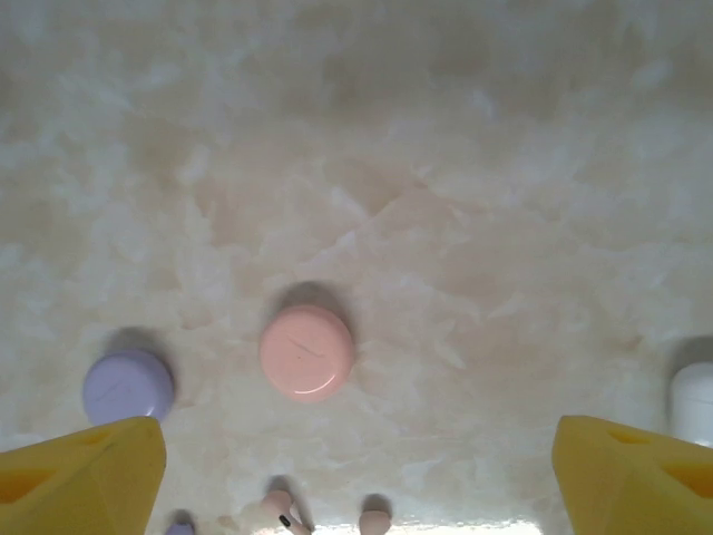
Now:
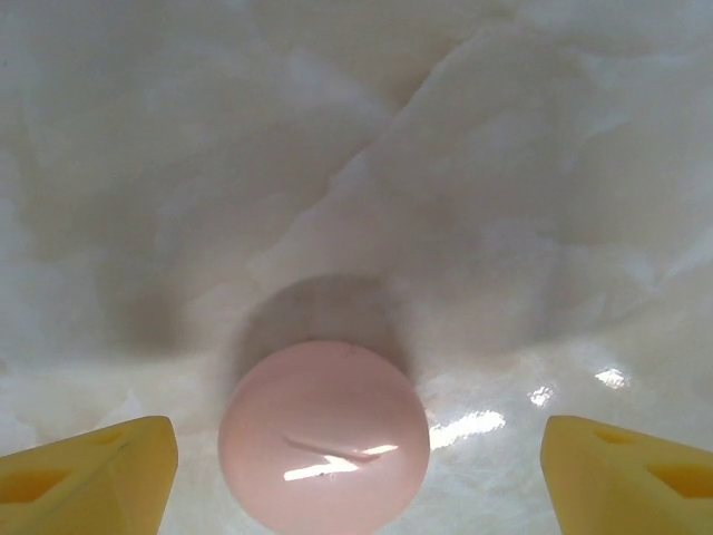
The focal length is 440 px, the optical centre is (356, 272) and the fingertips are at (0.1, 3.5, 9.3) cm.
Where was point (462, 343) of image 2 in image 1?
[382, 327]
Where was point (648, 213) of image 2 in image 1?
[480, 285]
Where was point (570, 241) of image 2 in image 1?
[440, 289]
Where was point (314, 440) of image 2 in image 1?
[300, 340]
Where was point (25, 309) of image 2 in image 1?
[199, 265]
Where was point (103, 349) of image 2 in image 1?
[224, 289]
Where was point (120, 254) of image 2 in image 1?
[245, 249]
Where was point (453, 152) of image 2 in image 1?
[392, 238]
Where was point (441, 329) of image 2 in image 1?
[373, 316]
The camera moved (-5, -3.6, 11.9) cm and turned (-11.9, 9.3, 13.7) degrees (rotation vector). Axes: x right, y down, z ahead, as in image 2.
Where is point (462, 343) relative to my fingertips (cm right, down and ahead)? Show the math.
Same point in image 1: (382, 327)
Lens distortion: small
With the camera's turn undone = (382, 327) rotated by (11.9, -9.3, -13.7) degrees = (312, 237)
Shift in x = 312 - 462 = -150 px
Pixels from centre = 312 - 356 = -44 px
Depth = (focal length * move right - pixels from centre * move ahead) / shift = (440 * (-5) - (-44) * 11.9) / (-150) = (-2200 - (-523.6)) / (-150) = -1676.4 / (-150) = 11.2 cm
Right of the camera = (x - centre x) * depth / focal length = (462 - 356) * 11.2 / 440 = 2.7 cm
Down from the camera = (y - centre y) * depth / focal length = (343 - 272) * 11.2 / 440 = 1.8 cm
Offset = (right, down, depth) - fingertips = (2.7, 1.8, 11.2) - (0.1, 3.5, 9.3) = (2.6, -1.7, 1.9) cm
If I closed now, would that point be between the fingertips? no
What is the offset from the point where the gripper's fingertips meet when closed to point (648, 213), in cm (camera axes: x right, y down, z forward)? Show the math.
Same point in image 1: (480, 285)
Lens distortion: small
With the camera's turn undone = (480, 285) rotated by (11.9, -9.3, -13.7) degrees = (397, 173)
Shift in x = 397 - 648 = -251 px
Pixels from centre = 397 - 356 = 41 px
Depth = (focal length * move right - pixels from centre * move ahead) / shift = (440 * (-5) - 41 * 11.9) / (-251) = (-2200 - 487.9) / (-251) = -2687.9 / (-251) = 10.7 cm
Right of the camera = (x - centre x) * depth / focal length = (648 - 356) * 10.7 / 440 = 7.1 cm
Down from the camera = (y - centre y) * depth / focal length = (213 - 272) * 10.7 / 440 = -1.4 cm
Offset = (right, down, depth) - fingertips = (7.1, -1.4, 10.7) - (0.1, 3.5, 9.3) = (7.0, -4.9, 1.4) cm
If I closed now, would that point be between the fingertips? no
